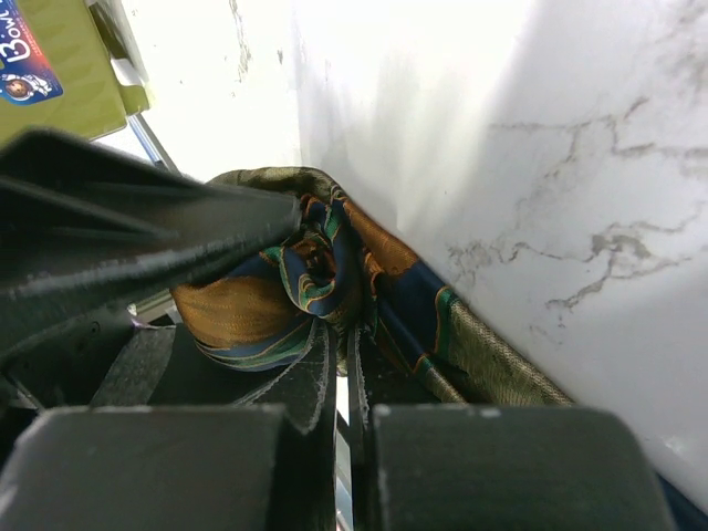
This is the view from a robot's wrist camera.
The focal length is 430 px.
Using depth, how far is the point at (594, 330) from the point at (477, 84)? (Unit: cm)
4.8 centimeters
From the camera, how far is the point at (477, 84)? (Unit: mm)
74 millimeters
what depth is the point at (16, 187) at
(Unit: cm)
10.9 centimeters
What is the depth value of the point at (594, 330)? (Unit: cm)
7.6 centimeters
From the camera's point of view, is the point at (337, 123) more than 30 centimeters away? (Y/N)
N
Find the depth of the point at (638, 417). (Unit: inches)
3.0 inches
